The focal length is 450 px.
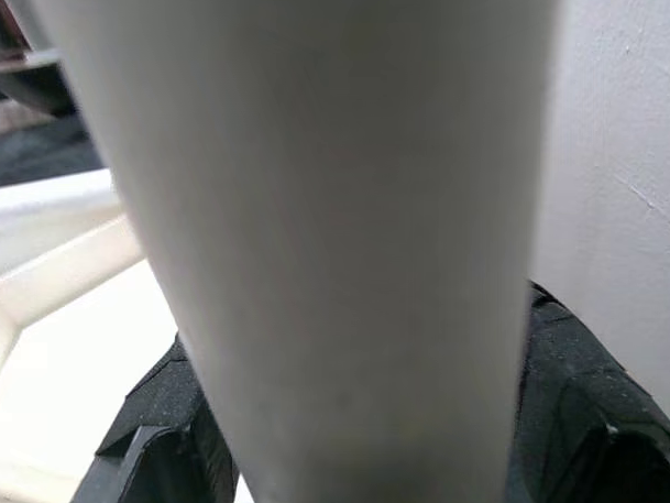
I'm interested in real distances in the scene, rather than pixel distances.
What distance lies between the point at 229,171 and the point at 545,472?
6.5 cm

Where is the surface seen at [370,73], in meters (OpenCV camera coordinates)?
(0.003, -0.016, 0.039)

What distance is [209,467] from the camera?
0.066m

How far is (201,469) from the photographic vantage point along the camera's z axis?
6.5 cm

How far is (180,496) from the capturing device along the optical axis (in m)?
0.064

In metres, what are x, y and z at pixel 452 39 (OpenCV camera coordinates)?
(0.010, -0.019, 0.039)

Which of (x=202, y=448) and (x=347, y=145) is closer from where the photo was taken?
(x=347, y=145)

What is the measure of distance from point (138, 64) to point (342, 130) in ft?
0.069

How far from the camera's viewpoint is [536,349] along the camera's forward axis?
0.069 m

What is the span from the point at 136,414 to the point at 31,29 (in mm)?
912

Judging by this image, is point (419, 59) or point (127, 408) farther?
point (127, 408)

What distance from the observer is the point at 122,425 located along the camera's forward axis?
0.062 meters

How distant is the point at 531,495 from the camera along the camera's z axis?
0.072 meters

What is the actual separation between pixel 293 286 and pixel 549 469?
5.1cm

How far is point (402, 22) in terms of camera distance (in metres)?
0.037

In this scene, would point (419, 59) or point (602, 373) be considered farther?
point (602, 373)

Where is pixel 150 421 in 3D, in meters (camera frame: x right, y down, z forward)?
(-0.026, 0.024, 0.062)

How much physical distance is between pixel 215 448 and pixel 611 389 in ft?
0.189

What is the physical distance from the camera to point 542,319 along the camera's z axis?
0.240 ft

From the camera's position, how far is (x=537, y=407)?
0.070 meters
